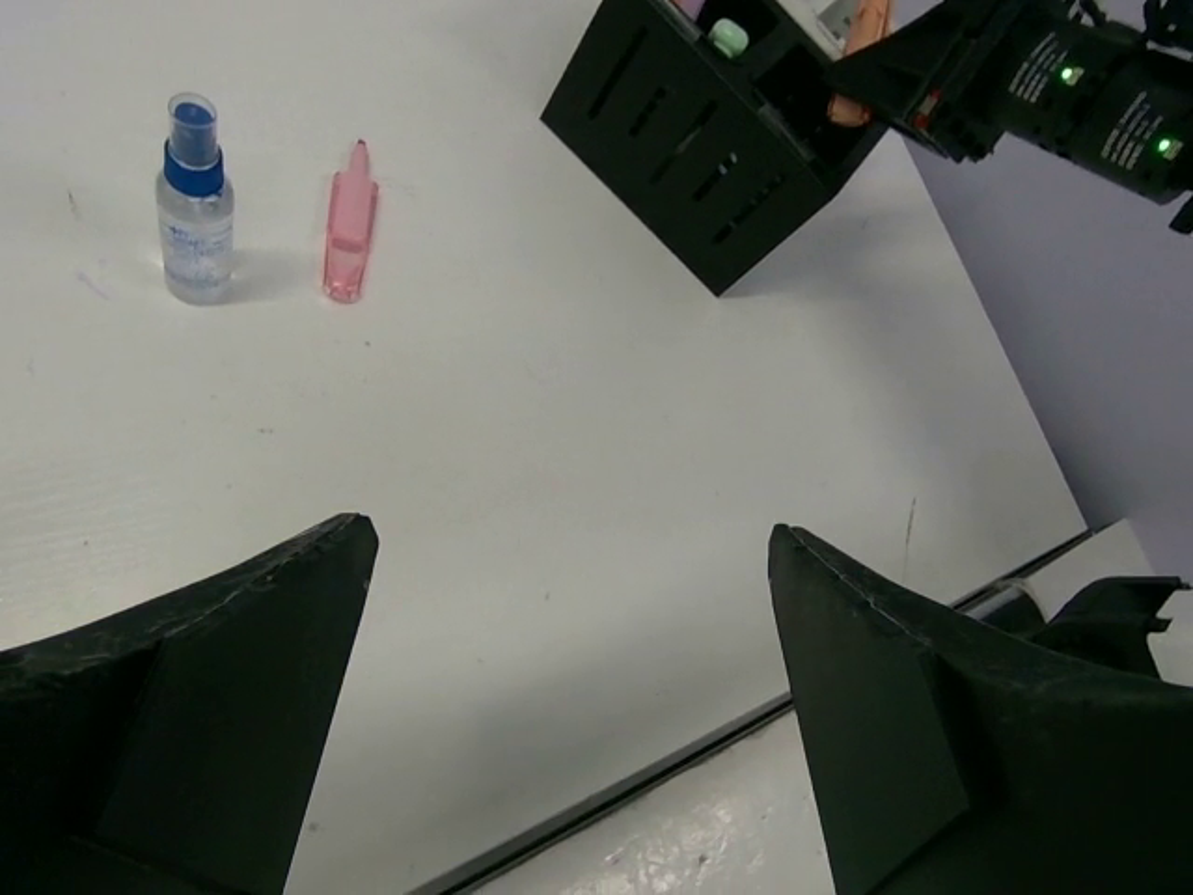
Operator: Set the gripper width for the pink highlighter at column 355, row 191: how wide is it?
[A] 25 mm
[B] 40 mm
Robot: [A] 25 mm
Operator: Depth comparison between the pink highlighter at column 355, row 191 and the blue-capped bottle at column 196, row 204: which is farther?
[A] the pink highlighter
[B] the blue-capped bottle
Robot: [A] the pink highlighter
